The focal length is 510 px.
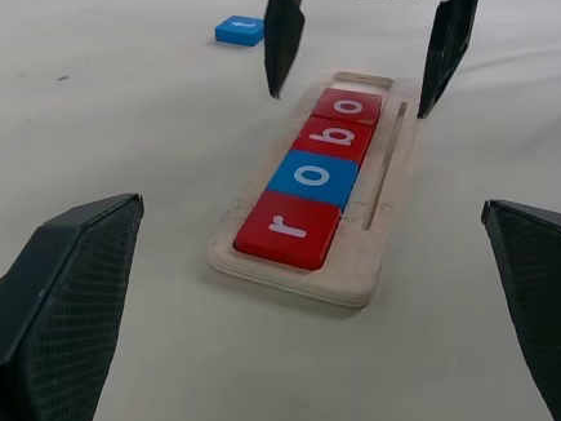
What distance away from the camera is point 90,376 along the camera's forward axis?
7.6cm

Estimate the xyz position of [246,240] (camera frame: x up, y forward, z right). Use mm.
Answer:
(-11, 186, -12)

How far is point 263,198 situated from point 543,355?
13.6 cm

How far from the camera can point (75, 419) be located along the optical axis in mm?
71

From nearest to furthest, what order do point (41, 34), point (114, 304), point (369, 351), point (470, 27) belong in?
point (114, 304) < point (369, 351) < point (470, 27) < point (41, 34)

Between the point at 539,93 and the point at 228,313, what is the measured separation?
0.245 meters

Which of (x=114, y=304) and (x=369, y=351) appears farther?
(x=369, y=351)

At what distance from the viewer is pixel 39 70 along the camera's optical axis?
33.5 centimetres

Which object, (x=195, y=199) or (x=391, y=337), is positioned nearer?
(x=391, y=337)

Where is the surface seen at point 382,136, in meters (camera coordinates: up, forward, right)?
(0.037, 0.248, 0.050)

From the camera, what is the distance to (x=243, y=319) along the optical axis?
0.184 m

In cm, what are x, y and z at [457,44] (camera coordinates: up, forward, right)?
(7.6, 22.9, 8.1)

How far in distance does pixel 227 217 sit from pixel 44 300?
0.143m

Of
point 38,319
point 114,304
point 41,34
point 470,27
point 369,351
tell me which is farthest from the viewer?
point 41,34

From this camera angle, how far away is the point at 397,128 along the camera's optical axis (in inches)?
10.03

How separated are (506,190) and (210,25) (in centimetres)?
26.5

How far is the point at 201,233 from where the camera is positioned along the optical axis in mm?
217

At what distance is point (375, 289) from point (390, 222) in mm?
28

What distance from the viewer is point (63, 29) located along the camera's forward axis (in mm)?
394

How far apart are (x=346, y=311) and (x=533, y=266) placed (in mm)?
106

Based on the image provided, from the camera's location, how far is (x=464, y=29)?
22.6cm

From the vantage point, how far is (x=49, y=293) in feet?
0.208

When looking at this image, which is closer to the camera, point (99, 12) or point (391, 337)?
point (391, 337)
